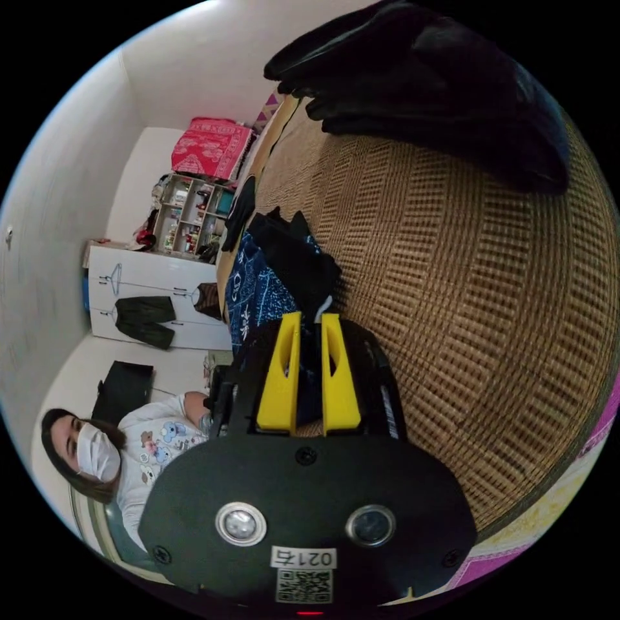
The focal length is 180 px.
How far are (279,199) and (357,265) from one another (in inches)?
13.18

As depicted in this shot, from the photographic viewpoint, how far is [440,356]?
0.095 metres

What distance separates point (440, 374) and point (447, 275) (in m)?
0.062

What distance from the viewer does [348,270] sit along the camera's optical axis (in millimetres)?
173

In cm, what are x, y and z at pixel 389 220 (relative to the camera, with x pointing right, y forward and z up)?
(6.6, 13.6, 8.1)

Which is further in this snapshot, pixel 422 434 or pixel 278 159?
pixel 278 159

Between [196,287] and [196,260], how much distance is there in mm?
363

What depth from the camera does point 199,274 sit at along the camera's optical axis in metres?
2.171

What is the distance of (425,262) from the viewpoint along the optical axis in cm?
10.9

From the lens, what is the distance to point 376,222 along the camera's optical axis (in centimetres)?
14.8

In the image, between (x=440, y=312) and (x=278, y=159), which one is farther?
(x=278, y=159)

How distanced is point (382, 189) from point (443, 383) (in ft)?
0.557

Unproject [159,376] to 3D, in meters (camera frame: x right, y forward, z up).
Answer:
(-1.891, 1.716, -0.747)

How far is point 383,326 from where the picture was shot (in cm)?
13.5

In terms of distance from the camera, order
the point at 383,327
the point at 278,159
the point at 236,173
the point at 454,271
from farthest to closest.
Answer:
the point at 236,173
the point at 278,159
the point at 383,327
the point at 454,271

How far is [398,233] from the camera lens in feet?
0.423

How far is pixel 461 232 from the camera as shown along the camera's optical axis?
0.087 metres

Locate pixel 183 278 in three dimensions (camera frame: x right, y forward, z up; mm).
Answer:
(-1728, 2079, 505)

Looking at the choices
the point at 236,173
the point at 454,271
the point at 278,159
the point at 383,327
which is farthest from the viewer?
the point at 236,173

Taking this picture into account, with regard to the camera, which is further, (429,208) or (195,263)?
(195,263)

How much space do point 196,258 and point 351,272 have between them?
2754 millimetres

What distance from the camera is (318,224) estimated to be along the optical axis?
0.229 meters

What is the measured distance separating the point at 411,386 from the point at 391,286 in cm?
7.5
